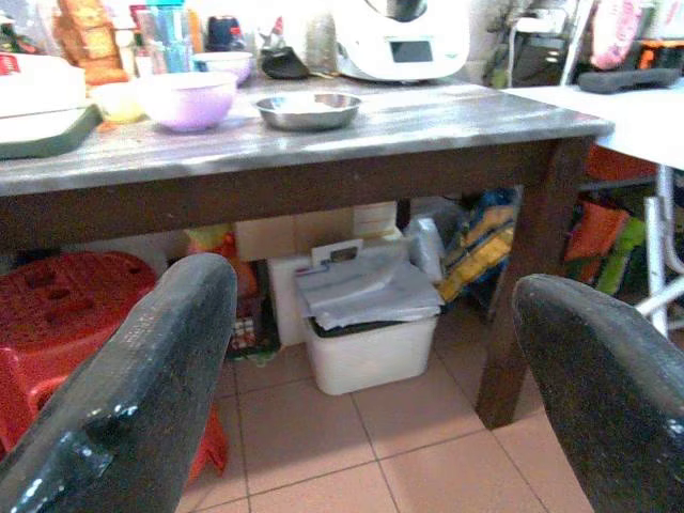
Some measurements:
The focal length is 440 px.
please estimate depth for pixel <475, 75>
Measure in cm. About 128.1 cm.
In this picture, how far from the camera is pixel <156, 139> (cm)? About 57.1 cm.
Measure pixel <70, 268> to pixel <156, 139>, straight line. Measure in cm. About 37.6 cm.
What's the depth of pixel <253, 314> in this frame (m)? About 1.178 m.
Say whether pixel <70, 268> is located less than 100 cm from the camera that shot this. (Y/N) Y.
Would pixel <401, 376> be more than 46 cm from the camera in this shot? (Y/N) Y.
